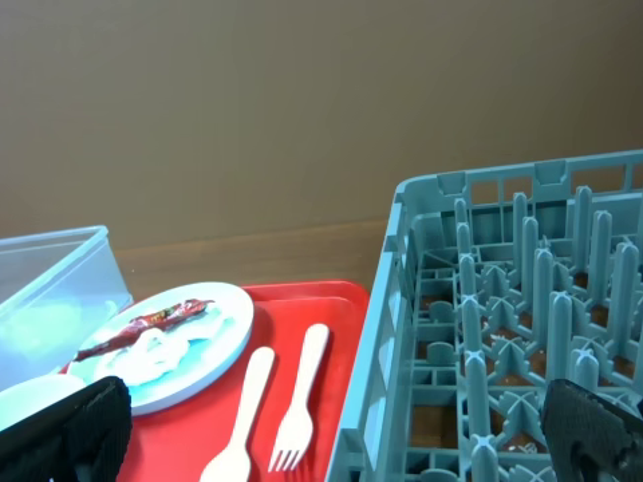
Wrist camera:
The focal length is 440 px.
What depth does the camera see the spot at (543,101) at? Answer: ~515mm
i need the depth for the spot at (75,256) Answer: ~466mm
Say the depth of the spot at (599,267). Answer: ~342mm
how far away is the spot at (334,190) from the camera in this shot Answer: ~619mm
What's the depth of the spot at (172,213) in this frame? Answer: ~688mm
What distance is the spot at (599,224) from the camera at? Answer: ~322mm
Can you tell how far the spot at (217,421) is from the camera? Answer: ~345mm
